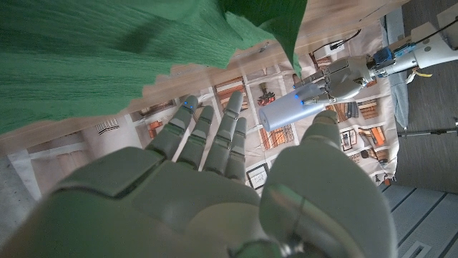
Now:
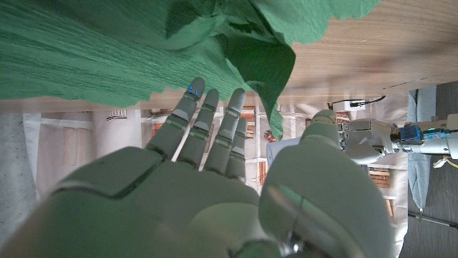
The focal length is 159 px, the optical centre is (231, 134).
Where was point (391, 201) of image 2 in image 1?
[381, 127]
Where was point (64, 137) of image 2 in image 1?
[61, 165]
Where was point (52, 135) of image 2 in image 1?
[48, 167]
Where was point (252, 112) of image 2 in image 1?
[241, 83]
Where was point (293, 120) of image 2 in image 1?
[280, 80]
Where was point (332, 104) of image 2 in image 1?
[313, 53]
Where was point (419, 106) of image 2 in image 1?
[389, 32]
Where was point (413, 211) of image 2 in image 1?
[399, 131]
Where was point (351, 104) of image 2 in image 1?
[331, 48]
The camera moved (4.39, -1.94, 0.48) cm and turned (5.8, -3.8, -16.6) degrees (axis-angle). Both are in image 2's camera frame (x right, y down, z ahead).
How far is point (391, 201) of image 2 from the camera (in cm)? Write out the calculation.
Same point in image 1: (381, 127)
Lens distortion: small, but non-square pixels can throw off triangulation
Depth by eye ≈ 86.9 cm
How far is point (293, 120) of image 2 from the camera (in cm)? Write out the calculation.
Same point in image 1: (280, 80)
Lens distortion: small
Without the rotation = (280, 80) rotated by (-5.8, 3.8, 16.6) degrees = (302, 114)
Disparity in x = 302 − 293 = 9 px, too small to triangulate
Depth by eye ≈ 77.8 cm
